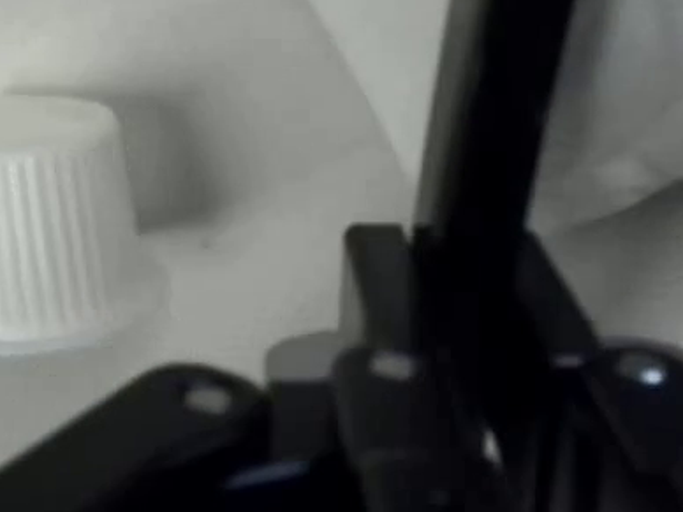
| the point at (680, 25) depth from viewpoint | 6.5 in |
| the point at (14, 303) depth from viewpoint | 6.8 in |
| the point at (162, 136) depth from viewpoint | 7.7 in |
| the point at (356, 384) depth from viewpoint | 5.0 in |
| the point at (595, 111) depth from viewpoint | 7.0 in |
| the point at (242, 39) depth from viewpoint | 7.4 in |
